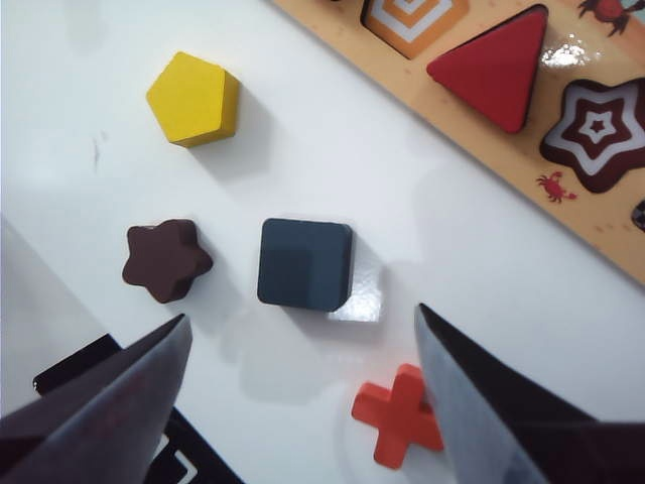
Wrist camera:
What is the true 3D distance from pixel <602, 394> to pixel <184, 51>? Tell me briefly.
Straight-line distance, pixel <602, 394> to pixel <184, 51>: 7.7 in.
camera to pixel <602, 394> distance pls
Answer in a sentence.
The range from the camera to pixel <602, 394> is 5.9 in.
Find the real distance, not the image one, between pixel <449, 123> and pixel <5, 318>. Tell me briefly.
Straight-line distance, pixel <449, 123> to pixel <5, 318>: 10.3 in.
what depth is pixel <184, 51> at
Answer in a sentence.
The distance from the camera to pixel <184, 51> is 7.2 in.
